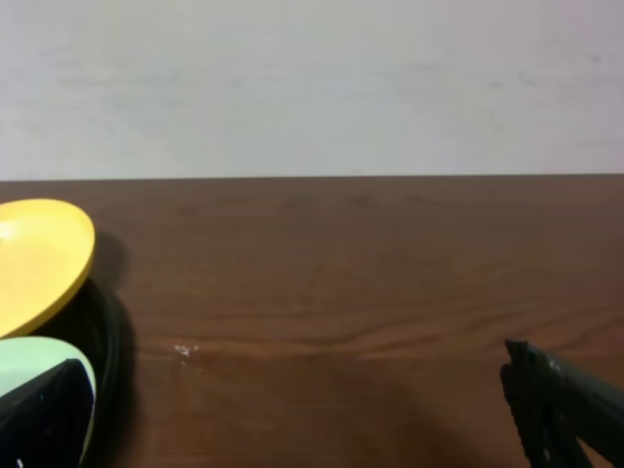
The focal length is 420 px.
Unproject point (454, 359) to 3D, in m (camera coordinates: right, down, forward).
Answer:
(0.107, 0.095, 0.325)

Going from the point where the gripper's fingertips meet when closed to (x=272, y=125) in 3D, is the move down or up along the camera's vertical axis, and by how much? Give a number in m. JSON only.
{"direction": "up", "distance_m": 0.180}

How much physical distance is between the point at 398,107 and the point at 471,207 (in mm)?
158

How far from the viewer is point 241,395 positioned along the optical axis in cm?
29.1

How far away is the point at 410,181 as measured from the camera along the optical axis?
60.0 centimetres

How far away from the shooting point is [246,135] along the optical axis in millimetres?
570

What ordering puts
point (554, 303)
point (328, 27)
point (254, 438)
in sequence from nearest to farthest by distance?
1. point (254, 438)
2. point (554, 303)
3. point (328, 27)

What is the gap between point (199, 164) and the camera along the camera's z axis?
0.59 metres

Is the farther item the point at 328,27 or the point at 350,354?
the point at 328,27

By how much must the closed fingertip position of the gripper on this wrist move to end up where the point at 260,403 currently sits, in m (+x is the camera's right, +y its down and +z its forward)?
(-0.029, 0.081, 0.192)

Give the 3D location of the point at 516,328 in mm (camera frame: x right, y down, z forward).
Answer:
(167, 77, 355)

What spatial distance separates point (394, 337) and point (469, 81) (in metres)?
0.36

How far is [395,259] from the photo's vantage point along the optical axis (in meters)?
0.44

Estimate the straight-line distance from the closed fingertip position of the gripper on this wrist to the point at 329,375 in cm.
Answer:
22.6

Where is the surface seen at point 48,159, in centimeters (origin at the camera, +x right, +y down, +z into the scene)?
(-37.8, -10.7, 58.0)

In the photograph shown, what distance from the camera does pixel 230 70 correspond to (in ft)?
1.72

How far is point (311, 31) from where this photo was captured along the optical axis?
1.650 ft

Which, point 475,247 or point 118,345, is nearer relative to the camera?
point 118,345

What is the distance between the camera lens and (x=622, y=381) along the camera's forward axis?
31.3 centimetres

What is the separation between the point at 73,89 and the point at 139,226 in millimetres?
216

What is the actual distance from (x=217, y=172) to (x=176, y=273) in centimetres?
22.8

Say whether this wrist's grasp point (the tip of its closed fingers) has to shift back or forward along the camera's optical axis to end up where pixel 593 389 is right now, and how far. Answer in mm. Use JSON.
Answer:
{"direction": "back", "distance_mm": 21}

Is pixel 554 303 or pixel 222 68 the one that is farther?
pixel 222 68

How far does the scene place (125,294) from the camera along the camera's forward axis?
0.38 metres

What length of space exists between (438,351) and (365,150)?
0.33 m

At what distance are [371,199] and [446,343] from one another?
25.2 centimetres

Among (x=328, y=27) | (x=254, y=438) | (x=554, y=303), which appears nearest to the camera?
(x=254, y=438)
